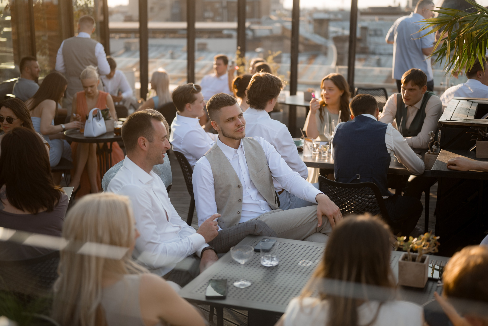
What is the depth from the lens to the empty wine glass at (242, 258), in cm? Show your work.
Edge pixels: (242, 244), (239, 288)
Actual span across the line of sight ≈ 16.2 cm
Apparent span = √((242 - 239)² + (288 - 244)²) = 44 px
Focal length ≈ 680 px
Depth = focal length × actual span / apparent span = 680 × 16.2 / 44 = 250.4 cm
